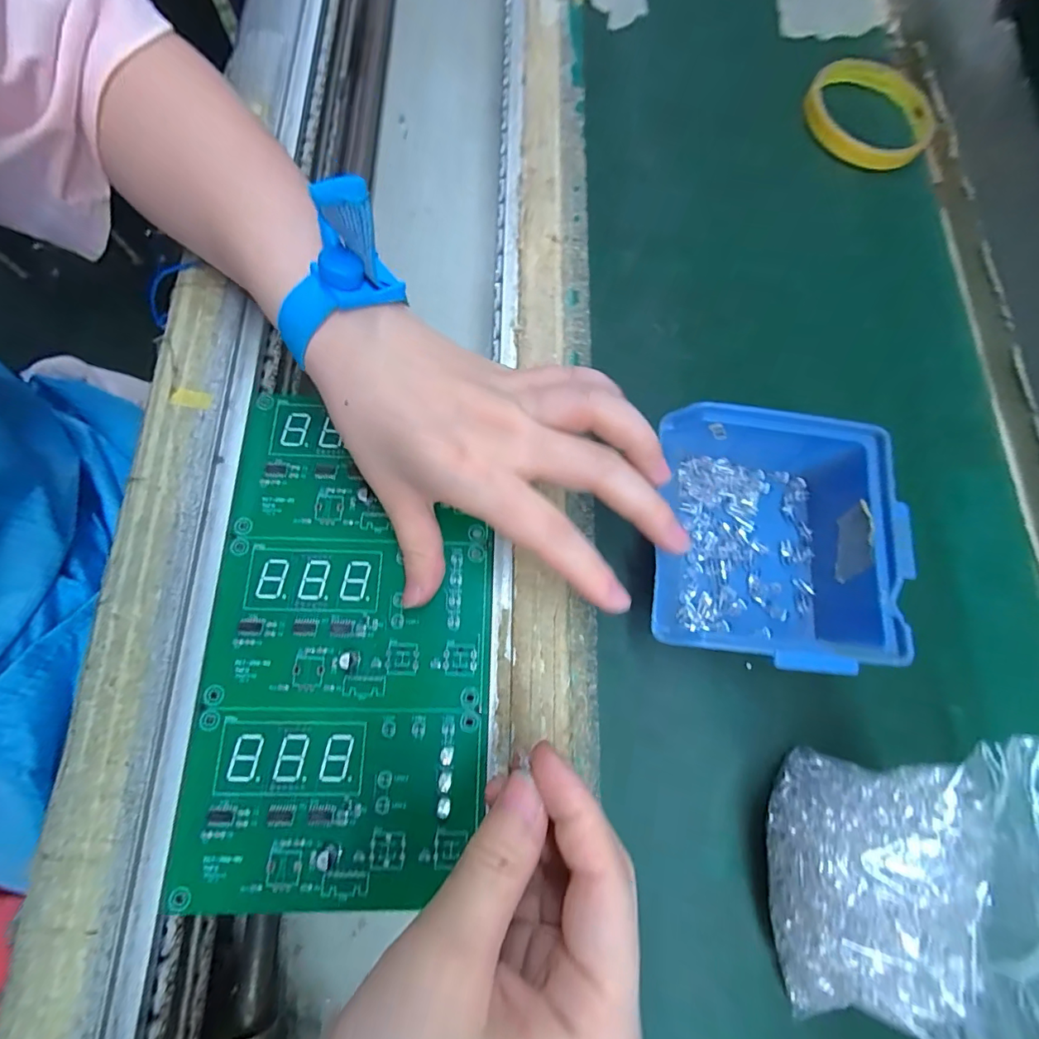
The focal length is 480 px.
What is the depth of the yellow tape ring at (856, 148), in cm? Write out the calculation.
Edges: (803, 114), (934, 114)
Actual span ≈ 8.8 cm
Span in pixels = 934 − 803 = 131 px
Distance from the camera = focal length × actual span / span in pixels = 480 × 8.8 / 131 = 32.2 cm
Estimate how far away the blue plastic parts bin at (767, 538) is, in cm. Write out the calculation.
Edges: (787, 411), (787, 671)
Actual span ≈ 11.5 cm
Span in pixels = 671 − 411 = 260 px
Distance from the camera = focal length × actual span / span in pixels = 480 × 11.5 / 260 = 21.2 cm
